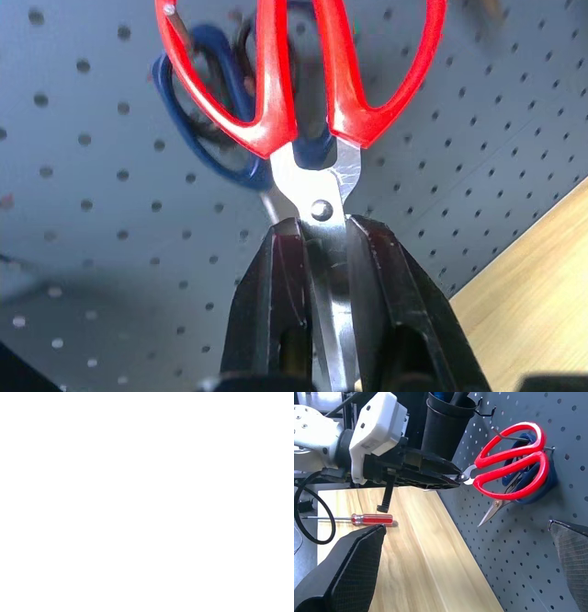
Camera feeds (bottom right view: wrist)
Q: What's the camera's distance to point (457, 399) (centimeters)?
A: 35.5 cm.
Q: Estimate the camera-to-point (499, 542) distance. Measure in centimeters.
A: 39.1 cm.
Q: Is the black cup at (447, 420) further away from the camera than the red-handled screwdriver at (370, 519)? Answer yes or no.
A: No.
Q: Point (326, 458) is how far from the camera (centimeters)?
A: 25.1 cm.
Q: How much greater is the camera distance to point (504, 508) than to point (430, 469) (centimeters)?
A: 9.5 cm.
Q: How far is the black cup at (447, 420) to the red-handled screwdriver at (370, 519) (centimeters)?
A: 25.9 cm.
